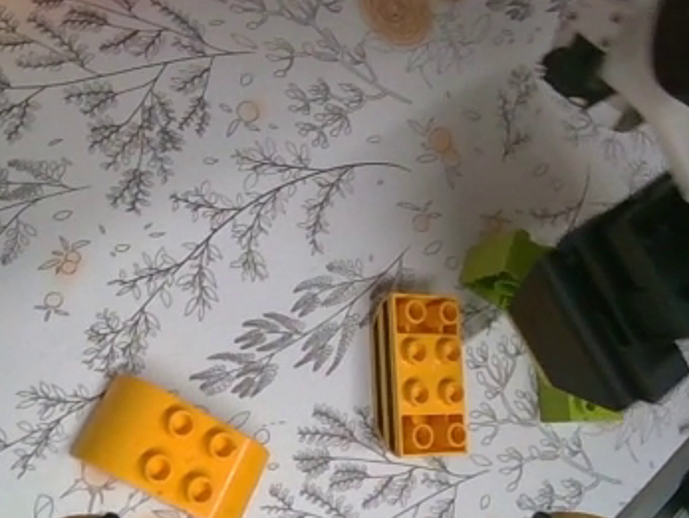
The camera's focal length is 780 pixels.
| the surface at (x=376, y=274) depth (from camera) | 0.33 meters |
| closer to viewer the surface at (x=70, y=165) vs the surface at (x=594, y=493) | the surface at (x=70, y=165) |
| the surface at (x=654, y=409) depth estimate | 0.39 meters |
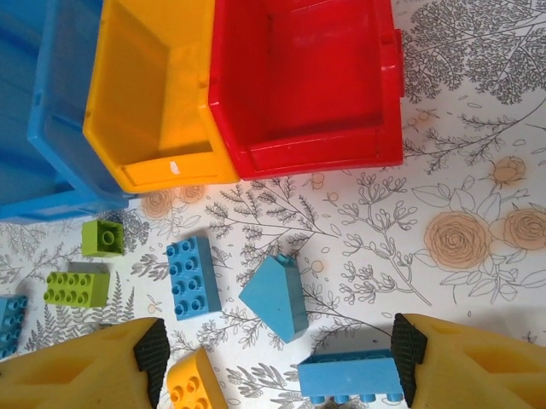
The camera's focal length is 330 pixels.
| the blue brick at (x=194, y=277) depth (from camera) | 0.27 meters |
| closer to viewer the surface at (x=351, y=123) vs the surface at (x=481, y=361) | the surface at (x=481, y=361) |
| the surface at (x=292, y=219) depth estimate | 0.27 meters |
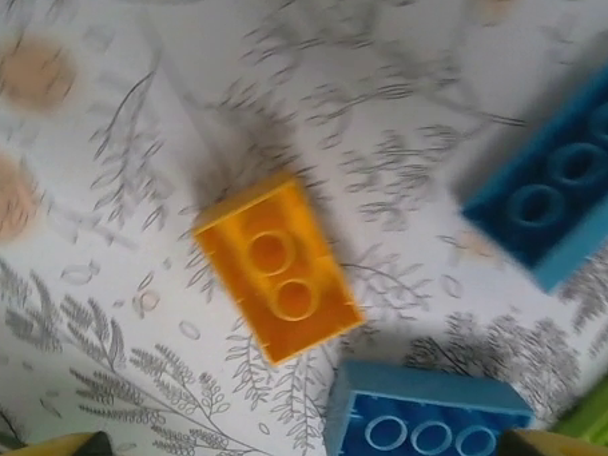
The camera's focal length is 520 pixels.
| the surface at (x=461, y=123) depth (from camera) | 0.16 meters |
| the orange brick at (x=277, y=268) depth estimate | 0.15 meters |
